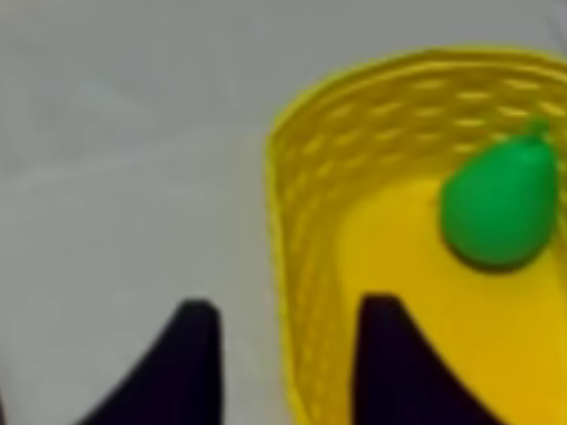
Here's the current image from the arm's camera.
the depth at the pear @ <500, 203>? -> ~45 cm
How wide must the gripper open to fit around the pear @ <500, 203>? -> ~6 cm
